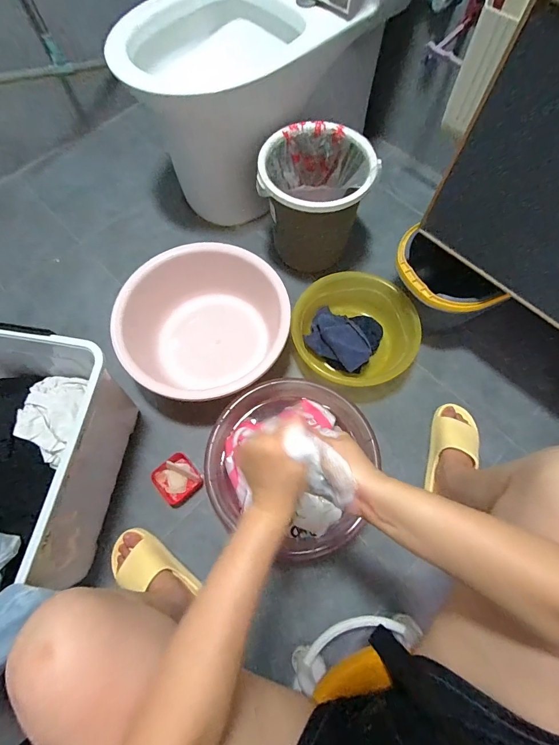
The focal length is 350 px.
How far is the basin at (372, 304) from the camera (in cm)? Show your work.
Edges: (290, 329), (421, 329)
True size: about 32.3 cm
Size in pixels = 421 - 290 = 131 px
Depth = focal length * true size / size in pixels = 350 * 32.3 / 131 = 86.3 cm
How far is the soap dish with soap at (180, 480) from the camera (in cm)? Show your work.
Edges: (160, 495), (195, 467)
True size: about 10.1 cm
Size in pixels = sqrt((195 - 160)^2 + (495 - 467)^2) = 45 px
Depth = focal length * true size / size in pixels = 350 * 10.1 / 45 = 78.6 cm
